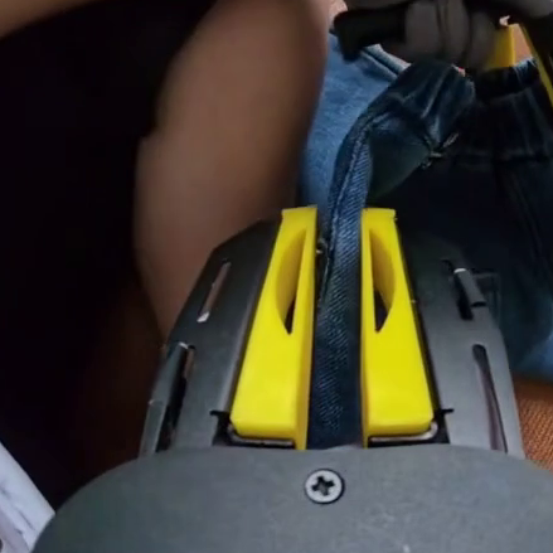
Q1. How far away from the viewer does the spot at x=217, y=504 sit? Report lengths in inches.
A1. about 2.0 inches

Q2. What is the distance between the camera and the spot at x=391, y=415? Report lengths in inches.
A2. about 2.5 inches

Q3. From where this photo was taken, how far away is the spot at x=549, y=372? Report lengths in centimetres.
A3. about 29.0 centimetres

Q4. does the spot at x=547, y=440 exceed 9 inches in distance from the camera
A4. yes

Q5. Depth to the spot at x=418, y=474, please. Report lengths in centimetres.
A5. about 4.8 centimetres

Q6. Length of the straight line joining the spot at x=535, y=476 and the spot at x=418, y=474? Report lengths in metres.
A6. about 0.020 metres

